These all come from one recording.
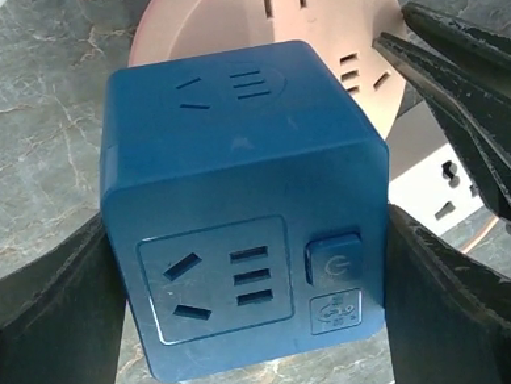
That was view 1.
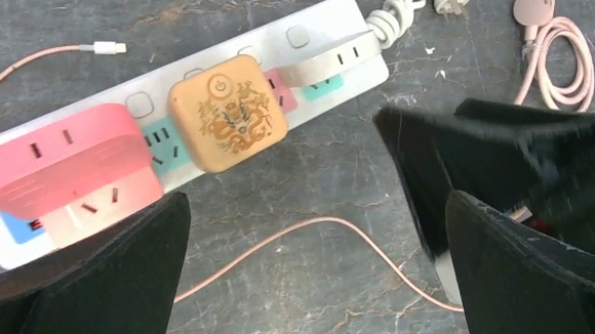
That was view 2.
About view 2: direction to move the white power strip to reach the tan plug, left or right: left
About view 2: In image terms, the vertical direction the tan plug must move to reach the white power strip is up.
